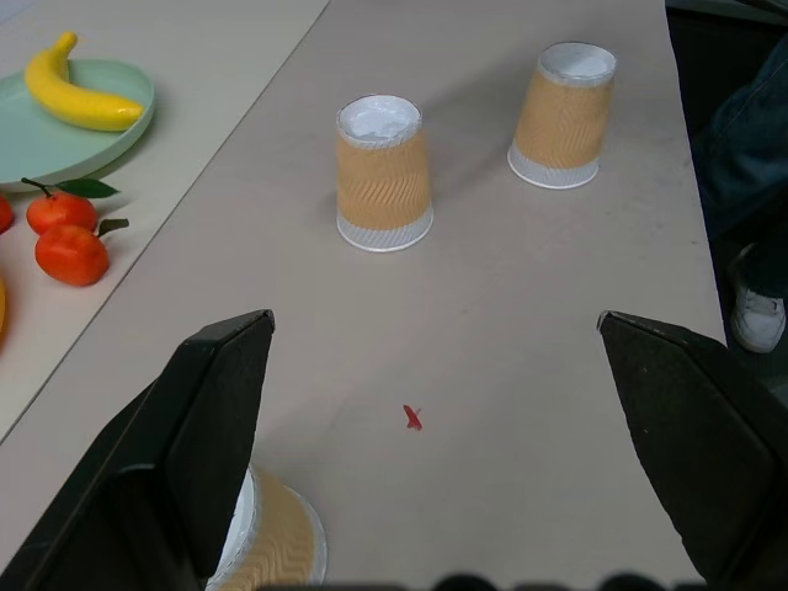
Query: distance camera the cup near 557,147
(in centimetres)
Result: Approximately 35cm.
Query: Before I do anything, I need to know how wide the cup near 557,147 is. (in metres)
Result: Somewhere near 0.06m.
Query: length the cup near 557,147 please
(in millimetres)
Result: I'd put the cup near 557,147 at 102mm.
